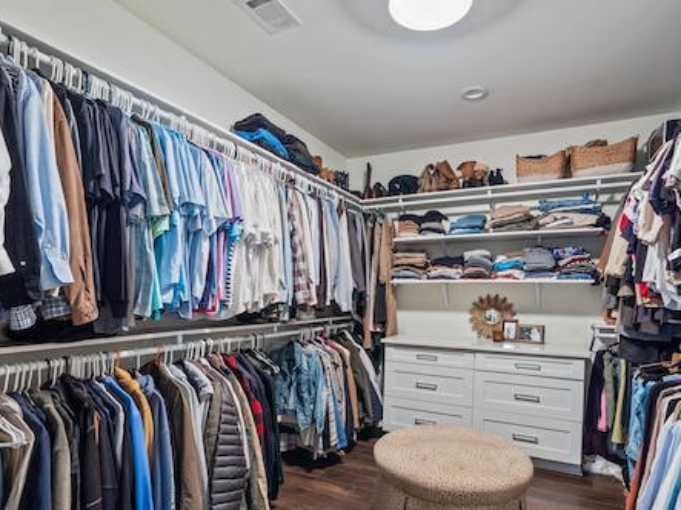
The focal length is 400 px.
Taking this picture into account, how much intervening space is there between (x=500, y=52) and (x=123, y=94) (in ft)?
6.34

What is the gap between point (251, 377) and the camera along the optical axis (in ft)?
6.70

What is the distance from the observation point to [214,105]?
2524 mm

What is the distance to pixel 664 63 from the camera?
2286 millimetres

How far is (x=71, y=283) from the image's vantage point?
1.20m

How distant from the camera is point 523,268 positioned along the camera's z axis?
3.00 metres

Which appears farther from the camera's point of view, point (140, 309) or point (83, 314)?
point (140, 309)

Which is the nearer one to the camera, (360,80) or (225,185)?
(225,185)

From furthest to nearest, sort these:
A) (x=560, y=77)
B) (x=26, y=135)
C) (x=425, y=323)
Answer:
(x=425, y=323) → (x=560, y=77) → (x=26, y=135)

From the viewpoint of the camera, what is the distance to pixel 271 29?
84.1 inches

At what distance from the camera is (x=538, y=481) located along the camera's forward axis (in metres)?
2.44

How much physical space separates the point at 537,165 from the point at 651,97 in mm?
787

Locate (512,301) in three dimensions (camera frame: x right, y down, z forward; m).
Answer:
(1.44, 0.40, 3.26)

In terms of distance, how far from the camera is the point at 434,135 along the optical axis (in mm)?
3487

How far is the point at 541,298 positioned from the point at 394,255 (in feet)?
4.11

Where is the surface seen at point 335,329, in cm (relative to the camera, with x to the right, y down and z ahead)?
(-3, 62, 325)

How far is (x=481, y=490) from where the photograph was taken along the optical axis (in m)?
1.50

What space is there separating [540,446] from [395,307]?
150cm

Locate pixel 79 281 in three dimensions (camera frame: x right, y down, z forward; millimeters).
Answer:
(-821, 88, 1265)

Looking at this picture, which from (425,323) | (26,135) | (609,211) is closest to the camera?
(26,135)

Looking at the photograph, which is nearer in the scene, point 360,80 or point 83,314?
point 83,314

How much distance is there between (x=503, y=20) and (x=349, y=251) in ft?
5.69

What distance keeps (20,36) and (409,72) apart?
1.89 metres
